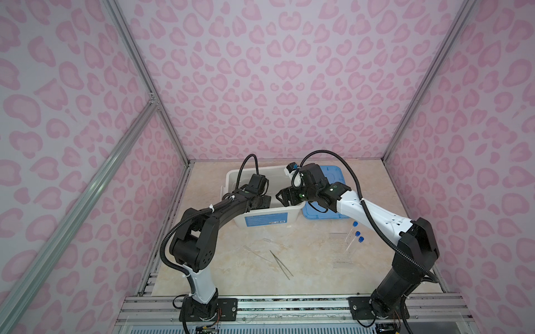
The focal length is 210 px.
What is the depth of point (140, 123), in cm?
82.0
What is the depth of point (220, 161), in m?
1.241
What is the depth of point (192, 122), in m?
1.071
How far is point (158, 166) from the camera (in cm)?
100.6
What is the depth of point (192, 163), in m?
1.246
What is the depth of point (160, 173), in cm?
102.5
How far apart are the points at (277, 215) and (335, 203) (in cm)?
34.2
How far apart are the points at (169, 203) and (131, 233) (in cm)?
29.5
